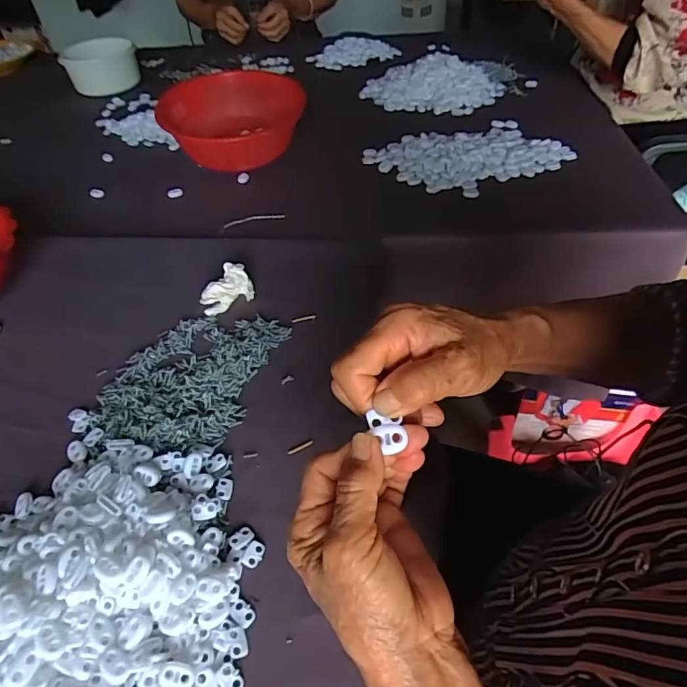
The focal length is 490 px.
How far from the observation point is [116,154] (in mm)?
882

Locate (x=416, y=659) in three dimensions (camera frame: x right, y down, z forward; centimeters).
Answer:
(3.1, 13.6, 21.1)

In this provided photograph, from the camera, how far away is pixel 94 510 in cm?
36.3

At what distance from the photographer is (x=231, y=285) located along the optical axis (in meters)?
0.554

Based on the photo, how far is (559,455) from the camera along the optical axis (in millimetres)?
920

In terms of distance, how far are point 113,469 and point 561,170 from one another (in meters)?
0.735

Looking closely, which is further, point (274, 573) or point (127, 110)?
point (127, 110)

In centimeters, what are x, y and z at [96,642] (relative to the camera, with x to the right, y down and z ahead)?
(-16.0, 19.3, 31.5)

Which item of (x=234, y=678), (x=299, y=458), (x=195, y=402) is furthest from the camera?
(x=195, y=402)

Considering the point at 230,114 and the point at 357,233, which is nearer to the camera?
the point at 357,233

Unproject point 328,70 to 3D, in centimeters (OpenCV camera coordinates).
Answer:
(-3.6, -64.2, 114.9)

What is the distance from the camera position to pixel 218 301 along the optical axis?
0.553 metres

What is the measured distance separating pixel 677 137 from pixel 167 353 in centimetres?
89.9

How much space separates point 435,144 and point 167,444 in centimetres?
63.0

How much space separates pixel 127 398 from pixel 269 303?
18.0 centimetres

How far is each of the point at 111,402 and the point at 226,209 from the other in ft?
1.236

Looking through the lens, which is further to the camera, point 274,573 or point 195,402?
point 195,402

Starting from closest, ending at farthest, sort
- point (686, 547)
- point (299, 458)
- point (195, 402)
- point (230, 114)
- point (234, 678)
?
point (686, 547), point (234, 678), point (299, 458), point (195, 402), point (230, 114)

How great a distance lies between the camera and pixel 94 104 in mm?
1041

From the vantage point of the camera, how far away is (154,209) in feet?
2.474

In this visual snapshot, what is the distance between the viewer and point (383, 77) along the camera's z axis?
1014mm

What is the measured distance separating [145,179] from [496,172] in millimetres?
559

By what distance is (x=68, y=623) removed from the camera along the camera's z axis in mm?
316
